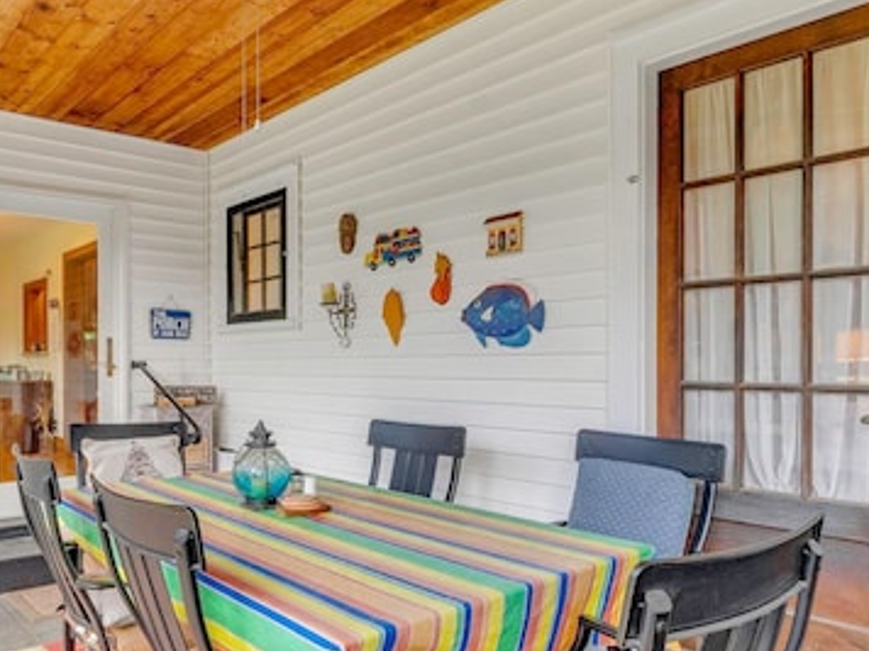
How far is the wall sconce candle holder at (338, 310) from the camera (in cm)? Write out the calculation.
Opposite edges: (343, 282), (343, 347)
Real size: about 38.7 cm
Apparent size = 347 - 282 = 65 px
Focal length: about 730 px
Distance from the camera = focal length * real size / apparent size = 730 * 38.7 / 65 = 434.6 cm
